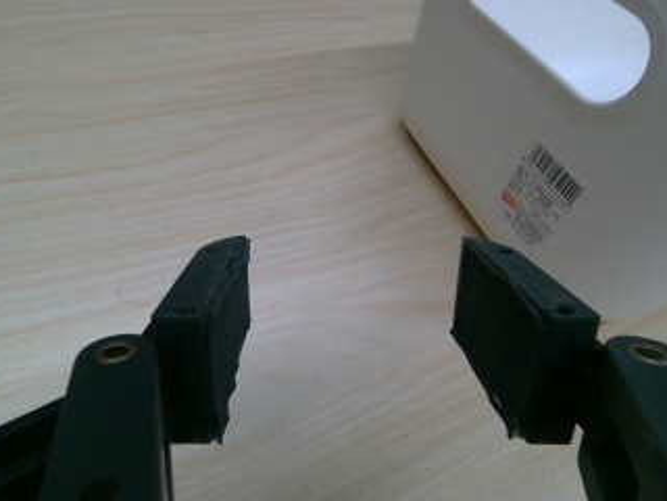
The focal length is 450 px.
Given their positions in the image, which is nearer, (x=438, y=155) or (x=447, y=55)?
(x=447, y=55)

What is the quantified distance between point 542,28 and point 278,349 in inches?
9.66

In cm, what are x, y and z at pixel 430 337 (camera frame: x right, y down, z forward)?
(3.9, 3.5, 18.7)

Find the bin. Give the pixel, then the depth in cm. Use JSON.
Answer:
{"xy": [605, 188], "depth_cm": 14.8}

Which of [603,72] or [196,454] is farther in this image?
[603,72]

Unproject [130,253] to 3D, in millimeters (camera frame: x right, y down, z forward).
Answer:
(-87, 1, 190)

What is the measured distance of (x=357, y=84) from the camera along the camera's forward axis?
0.287m

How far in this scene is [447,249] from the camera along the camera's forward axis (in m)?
0.216

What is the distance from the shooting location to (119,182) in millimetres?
212

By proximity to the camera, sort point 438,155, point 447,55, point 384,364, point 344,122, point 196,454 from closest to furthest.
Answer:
point 196,454
point 384,364
point 447,55
point 438,155
point 344,122

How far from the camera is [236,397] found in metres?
0.160

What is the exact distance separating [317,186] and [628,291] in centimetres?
13.9

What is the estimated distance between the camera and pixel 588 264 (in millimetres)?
166

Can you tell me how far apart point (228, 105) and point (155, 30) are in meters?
0.093

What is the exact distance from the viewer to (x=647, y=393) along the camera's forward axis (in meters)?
0.062

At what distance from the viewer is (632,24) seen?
0.304m

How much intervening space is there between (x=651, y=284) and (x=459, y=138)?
0.096 metres

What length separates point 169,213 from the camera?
0.205m
